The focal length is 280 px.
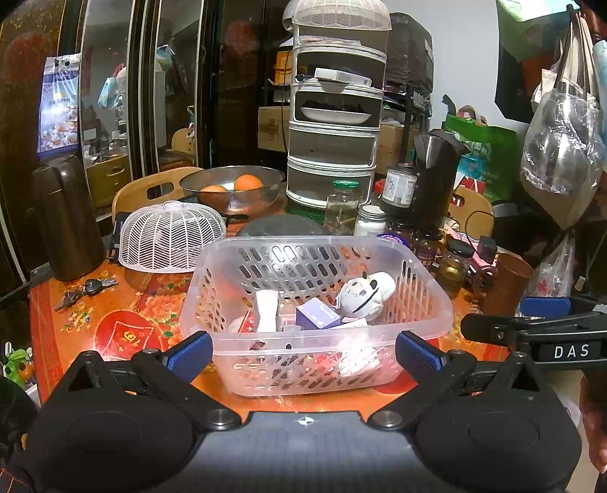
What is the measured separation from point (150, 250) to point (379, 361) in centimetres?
38.8

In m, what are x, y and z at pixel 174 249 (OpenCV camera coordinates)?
(-0.213, -0.032, 0.435)

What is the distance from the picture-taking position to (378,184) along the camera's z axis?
0.64 metres

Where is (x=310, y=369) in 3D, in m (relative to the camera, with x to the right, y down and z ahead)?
(0.008, 0.109, 0.291)

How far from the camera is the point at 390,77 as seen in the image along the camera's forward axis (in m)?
0.88

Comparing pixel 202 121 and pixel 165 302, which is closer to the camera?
pixel 165 302

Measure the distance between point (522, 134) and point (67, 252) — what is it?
1.54m

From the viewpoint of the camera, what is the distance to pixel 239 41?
1.00 metres

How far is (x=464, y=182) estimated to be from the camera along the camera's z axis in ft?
2.99

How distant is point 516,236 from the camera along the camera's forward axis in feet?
2.67

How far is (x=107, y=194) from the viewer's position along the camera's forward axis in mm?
1129

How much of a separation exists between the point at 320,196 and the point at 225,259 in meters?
0.38

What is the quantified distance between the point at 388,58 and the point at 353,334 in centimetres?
110.5

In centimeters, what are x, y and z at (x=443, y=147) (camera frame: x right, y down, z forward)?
(30.2, -26.1, 51.5)

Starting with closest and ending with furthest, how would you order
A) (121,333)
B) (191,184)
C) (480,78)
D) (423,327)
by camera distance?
(423,327), (121,333), (191,184), (480,78)

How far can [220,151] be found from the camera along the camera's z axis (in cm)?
123.7

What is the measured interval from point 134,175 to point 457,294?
1197mm

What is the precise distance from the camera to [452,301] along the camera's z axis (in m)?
0.50

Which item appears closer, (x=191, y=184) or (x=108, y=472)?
(x=108, y=472)

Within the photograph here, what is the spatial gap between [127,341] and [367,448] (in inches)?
17.23

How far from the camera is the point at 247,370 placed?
28.0cm

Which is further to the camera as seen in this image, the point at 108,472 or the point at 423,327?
the point at 423,327

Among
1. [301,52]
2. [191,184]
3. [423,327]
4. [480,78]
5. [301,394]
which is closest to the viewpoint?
[423,327]
